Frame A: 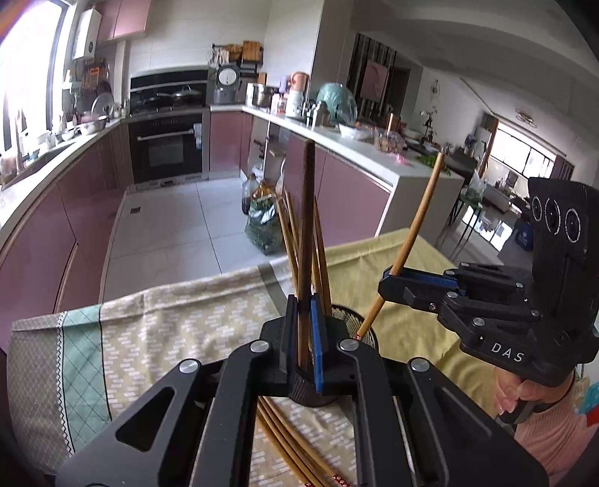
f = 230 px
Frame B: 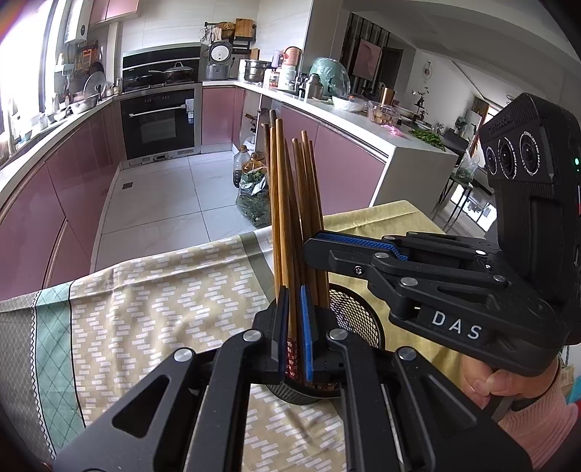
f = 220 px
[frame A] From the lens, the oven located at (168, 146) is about one thousand eight hundred thirty-four millimetres away.
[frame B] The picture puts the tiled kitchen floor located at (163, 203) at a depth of one thousand four hundred eighty-nine millimetres.
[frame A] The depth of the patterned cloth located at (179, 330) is two hundred sixty-five millimetres.
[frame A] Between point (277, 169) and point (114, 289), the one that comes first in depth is point (114, 289).
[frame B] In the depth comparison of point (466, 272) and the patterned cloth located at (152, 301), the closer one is point (466, 272).
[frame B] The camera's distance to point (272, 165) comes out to one hundred thirty millimetres.
